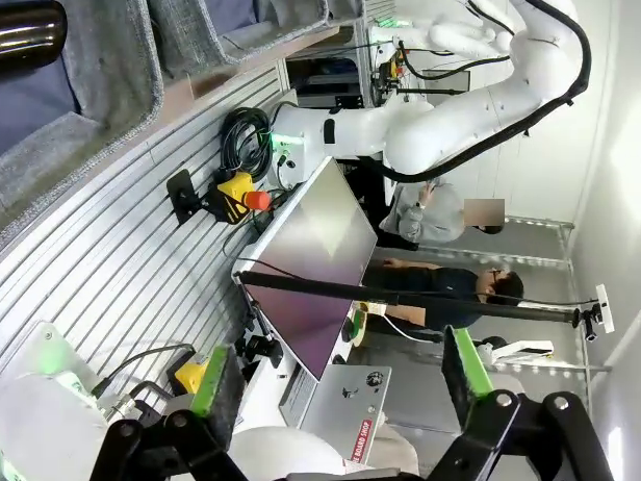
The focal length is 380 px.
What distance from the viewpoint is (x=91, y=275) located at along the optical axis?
1.513 feet

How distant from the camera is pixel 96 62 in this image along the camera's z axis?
27.0cm

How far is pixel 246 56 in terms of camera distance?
33.8cm

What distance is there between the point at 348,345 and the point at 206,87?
1.115 m

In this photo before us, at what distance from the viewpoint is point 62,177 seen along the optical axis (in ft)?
0.744

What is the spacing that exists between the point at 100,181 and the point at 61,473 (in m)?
0.384

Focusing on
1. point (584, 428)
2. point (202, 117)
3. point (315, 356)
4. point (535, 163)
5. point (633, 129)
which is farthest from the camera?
point (535, 163)

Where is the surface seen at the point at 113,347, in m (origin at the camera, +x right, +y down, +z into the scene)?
(-0.316, 0.161, 0.501)

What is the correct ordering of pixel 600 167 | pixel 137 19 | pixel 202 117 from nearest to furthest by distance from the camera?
pixel 137 19 < pixel 202 117 < pixel 600 167

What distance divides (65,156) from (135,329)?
1.200 feet

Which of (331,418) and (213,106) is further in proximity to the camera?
(331,418)

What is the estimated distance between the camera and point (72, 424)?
1.005 feet

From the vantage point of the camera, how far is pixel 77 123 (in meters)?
0.270

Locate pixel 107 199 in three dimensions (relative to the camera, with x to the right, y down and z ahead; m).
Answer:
(-0.306, -0.060, 0.481)

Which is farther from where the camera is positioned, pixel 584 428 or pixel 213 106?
pixel 213 106

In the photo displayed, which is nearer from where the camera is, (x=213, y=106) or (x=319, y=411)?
(x=213, y=106)

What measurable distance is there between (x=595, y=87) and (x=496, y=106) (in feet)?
9.852

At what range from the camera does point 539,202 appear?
3484 mm

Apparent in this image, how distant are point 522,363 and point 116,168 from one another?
2944 millimetres

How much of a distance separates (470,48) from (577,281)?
2.626 metres

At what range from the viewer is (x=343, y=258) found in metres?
1.132

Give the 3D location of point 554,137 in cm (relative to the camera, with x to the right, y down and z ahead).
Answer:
(218.3, -97.2, 297.7)

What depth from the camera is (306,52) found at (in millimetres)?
1802
